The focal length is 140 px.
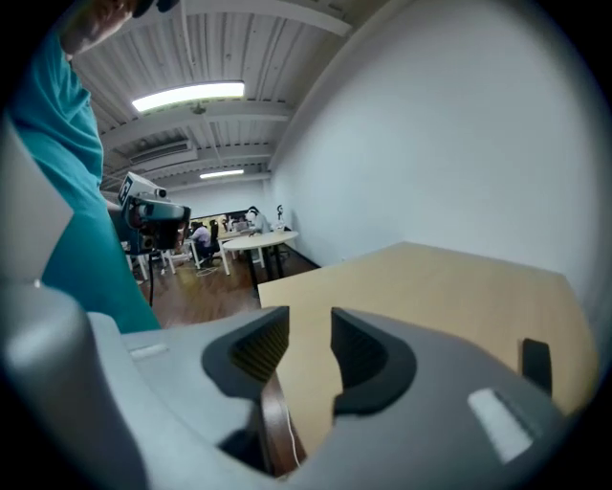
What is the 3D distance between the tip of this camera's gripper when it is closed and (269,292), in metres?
0.44

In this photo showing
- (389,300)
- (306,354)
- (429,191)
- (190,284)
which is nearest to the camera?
(306,354)

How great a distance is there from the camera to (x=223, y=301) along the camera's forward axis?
67.09 inches

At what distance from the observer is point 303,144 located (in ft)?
6.67

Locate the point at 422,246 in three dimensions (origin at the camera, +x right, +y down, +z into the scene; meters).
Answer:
(0.716, 0.039, 0.757)

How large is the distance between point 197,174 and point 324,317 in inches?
231.03

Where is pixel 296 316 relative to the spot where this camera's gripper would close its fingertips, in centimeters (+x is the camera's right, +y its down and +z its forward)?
(-2.0, 15.7, 26.3)

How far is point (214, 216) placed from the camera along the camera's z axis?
15.098 feet

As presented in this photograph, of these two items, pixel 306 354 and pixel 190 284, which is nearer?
pixel 306 354

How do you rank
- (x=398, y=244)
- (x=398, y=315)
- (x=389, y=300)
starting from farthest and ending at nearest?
1. (x=398, y=244)
2. (x=389, y=300)
3. (x=398, y=315)

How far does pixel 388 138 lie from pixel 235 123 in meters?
3.01

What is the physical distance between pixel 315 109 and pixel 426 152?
1622mm

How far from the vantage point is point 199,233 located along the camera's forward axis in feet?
10.14

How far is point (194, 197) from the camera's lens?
167.44 inches

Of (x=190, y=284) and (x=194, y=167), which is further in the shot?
(x=194, y=167)

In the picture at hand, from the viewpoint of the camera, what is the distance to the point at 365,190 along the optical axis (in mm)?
1193

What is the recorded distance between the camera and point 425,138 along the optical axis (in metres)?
0.61

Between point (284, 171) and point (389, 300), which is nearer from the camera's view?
point (389, 300)

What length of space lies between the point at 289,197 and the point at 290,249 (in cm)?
138.8

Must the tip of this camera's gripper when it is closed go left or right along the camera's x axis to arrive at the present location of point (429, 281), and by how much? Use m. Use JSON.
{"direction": "right", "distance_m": 0.441}

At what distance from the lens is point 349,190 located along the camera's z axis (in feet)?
4.54

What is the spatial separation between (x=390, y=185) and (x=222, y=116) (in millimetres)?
2457

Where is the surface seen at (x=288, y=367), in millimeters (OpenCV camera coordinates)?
(-35, 240, 218)

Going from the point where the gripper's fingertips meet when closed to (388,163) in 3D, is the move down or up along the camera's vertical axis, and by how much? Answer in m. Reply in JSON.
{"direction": "up", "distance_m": 0.620}

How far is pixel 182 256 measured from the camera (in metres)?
3.60

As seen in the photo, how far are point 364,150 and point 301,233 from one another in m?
2.04

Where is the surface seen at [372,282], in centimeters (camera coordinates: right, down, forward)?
(23.9, 15.5, 48.7)
